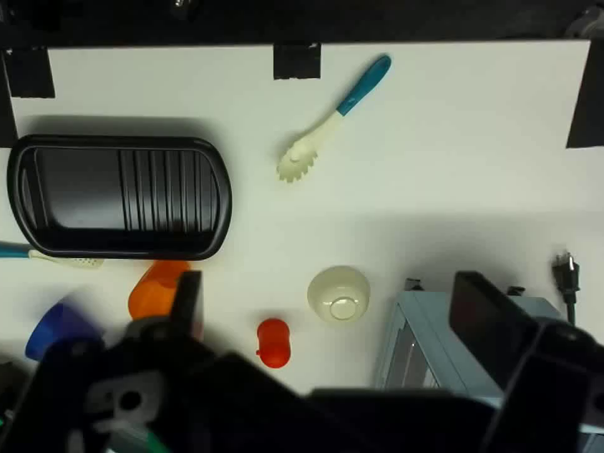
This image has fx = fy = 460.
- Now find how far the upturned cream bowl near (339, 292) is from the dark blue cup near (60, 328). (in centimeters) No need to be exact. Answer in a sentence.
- A straight line from the dark blue cup near (60, 328) to the upturned cream bowl near (339, 292) would be 36 centimeters long.
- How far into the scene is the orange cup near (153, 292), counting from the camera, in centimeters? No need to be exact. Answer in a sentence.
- From the lens, the orange cup near (153, 292) is about 53 centimeters away.
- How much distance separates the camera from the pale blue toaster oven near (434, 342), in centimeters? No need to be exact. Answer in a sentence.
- The depth of the pale blue toaster oven near (434, 342) is 50 centimeters.
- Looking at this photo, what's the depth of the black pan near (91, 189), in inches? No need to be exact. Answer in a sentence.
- Relative to the camera, the black pan near (91, 189) sits at a depth of 22 inches.
